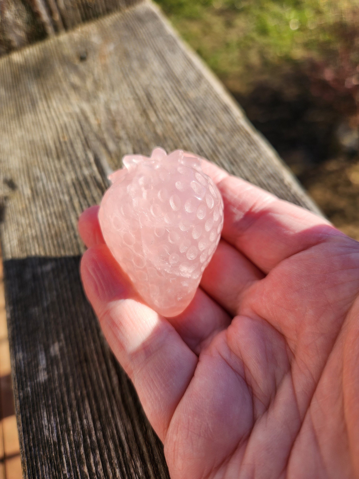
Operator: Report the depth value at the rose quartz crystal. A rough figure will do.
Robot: around 7 inches
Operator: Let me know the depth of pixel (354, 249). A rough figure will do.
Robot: around 6 inches
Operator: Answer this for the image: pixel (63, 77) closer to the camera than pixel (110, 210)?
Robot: no
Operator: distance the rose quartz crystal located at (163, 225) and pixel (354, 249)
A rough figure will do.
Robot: around 2 inches
